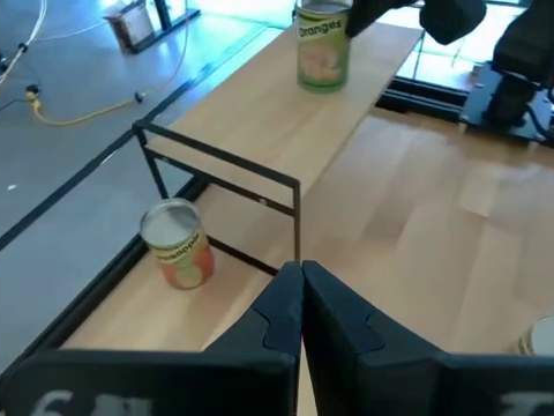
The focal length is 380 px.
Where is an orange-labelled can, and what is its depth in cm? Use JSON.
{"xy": [176, 244], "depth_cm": 40.2}
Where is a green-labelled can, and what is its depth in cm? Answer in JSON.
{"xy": [320, 50], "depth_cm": 43.6}
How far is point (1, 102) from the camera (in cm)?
238.2
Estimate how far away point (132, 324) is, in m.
0.446
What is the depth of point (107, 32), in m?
2.927
